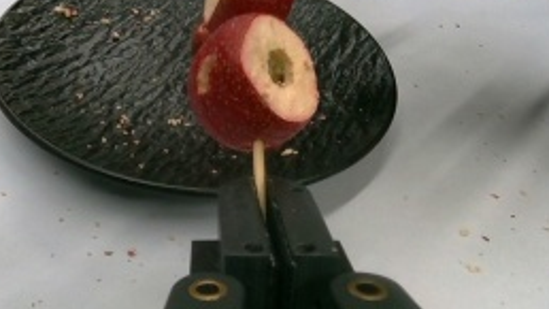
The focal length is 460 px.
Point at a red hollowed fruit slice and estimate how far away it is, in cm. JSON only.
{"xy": [252, 84], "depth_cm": 8.3}
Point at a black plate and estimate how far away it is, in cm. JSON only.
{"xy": [86, 69], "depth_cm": 23.4}
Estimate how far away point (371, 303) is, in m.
0.067
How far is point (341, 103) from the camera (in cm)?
23.3
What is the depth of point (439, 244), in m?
0.200
